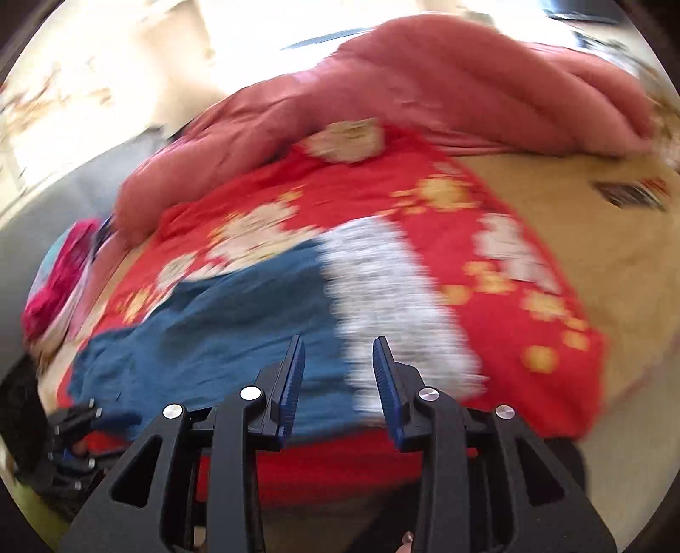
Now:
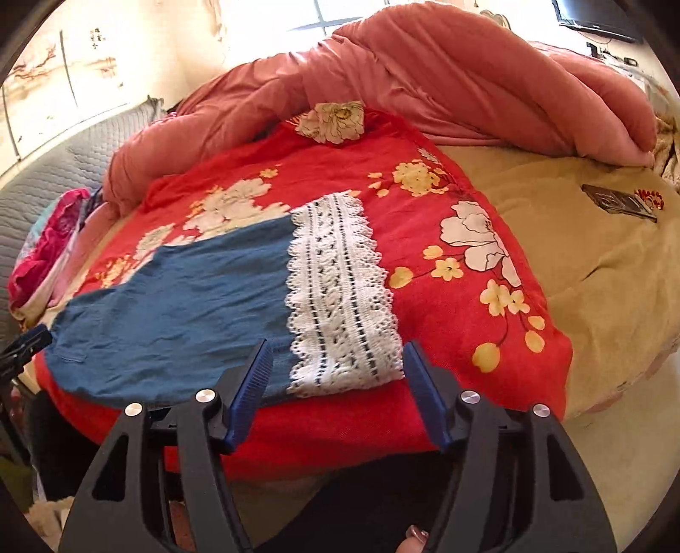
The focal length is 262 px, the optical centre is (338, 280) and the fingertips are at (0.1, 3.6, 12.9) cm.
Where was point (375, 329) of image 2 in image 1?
[436, 347]
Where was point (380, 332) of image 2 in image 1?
[441, 349]
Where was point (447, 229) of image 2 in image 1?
[483, 243]
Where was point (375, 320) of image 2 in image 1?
[434, 337]
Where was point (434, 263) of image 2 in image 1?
[477, 277]
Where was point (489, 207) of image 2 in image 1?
[517, 217]
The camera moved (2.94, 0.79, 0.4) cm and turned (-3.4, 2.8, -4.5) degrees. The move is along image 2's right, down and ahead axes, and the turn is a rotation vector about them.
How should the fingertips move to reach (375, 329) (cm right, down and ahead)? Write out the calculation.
In image 1: (436, 347)
Lens distortion: too large to triangulate
Depth ≈ 14.6 cm
Right of the camera ≈ 2.2 cm
Down from the camera ≈ 2.8 cm
From the fingertips = (right, down, depth) - fingertips = (2.2, 2.8, 14.6) - (0.1, 3.6, 12.9) = (2.1, -0.8, 1.7) cm
Is that point where the fingertips would close? no
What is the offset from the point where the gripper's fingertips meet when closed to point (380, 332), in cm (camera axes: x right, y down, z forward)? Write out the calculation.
In image 1: (441, 349)
Lens distortion: too large to triangulate
Depth ≈ 14.4 cm
Right of the camera ≈ 2.4 cm
Down from the camera ≈ 3.0 cm
From the fingertips = (right, down, depth) - fingertips = (2.4, 3.0, 14.4) - (0.1, 3.6, 12.9) = (2.3, -0.6, 1.5) cm
Is that point where the fingertips would close? no
